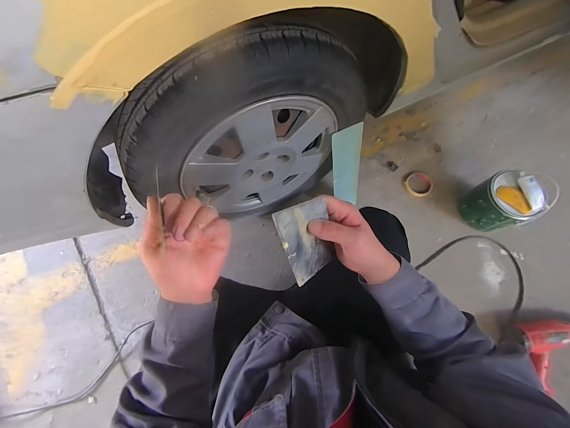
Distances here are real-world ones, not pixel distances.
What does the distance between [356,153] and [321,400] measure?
60.2 centimetres

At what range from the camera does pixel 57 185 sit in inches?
14.90

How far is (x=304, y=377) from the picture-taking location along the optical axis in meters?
0.317

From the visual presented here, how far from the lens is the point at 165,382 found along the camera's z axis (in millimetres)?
305

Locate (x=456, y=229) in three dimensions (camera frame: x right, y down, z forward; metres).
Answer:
(0.600, 0.053, 0.886)

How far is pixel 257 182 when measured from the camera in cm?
70.2

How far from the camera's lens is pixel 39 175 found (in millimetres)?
354

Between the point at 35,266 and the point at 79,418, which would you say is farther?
the point at 35,266

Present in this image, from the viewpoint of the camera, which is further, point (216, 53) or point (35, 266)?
point (35, 266)

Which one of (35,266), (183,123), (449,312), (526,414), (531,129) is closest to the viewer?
(526,414)

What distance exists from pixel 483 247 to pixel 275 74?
0.904m

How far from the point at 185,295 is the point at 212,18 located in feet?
1.012

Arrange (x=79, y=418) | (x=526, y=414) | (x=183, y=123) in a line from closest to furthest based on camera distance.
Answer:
(x=526, y=414) < (x=183, y=123) < (x=79, y=418)

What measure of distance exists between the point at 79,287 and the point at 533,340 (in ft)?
4.677

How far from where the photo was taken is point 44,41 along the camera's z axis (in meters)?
0.232

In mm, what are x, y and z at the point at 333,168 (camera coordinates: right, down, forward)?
(140, -131, 728)

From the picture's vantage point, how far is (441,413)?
0.259 meters

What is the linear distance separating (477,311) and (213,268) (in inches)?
35.25

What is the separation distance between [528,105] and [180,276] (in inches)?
56.84

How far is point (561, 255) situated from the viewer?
3.089 ft

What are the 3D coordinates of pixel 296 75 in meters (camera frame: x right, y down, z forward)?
(0.019, -0.233, 0.427)

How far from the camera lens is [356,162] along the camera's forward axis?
749 mm

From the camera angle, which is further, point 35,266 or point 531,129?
point 531,129
